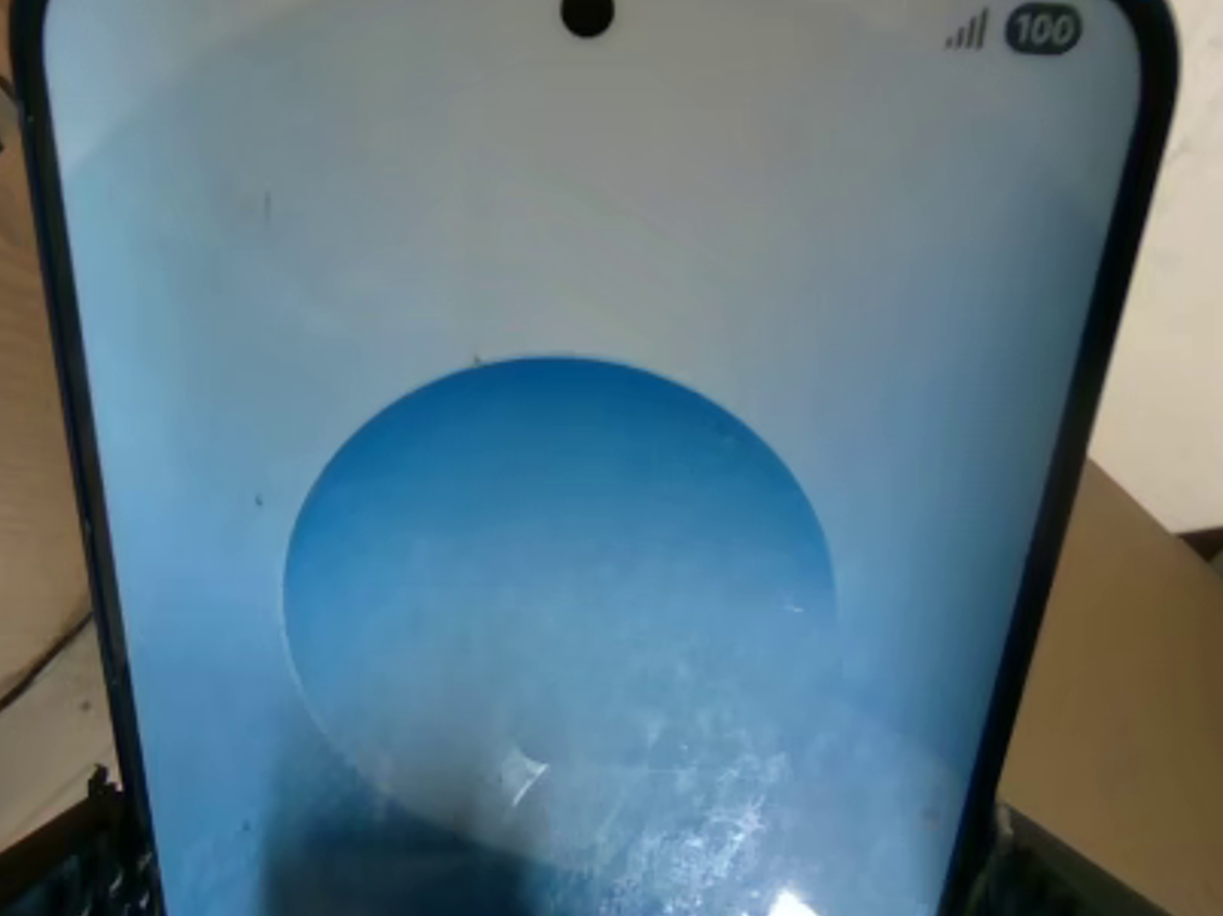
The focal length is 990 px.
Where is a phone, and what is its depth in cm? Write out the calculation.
Pixel: (588, 263)
Edge pixels: (80, 502), (1069, 502)
Size in pixels = 1069 - 80 = 989 px
Real size ≈ 7.6 cm
Distance = focal length * real size / size in pixels = 990 * 7.6 / 989 = 7.6 cm
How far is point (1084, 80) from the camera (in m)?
0.064
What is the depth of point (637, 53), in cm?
6.6
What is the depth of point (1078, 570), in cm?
81.2
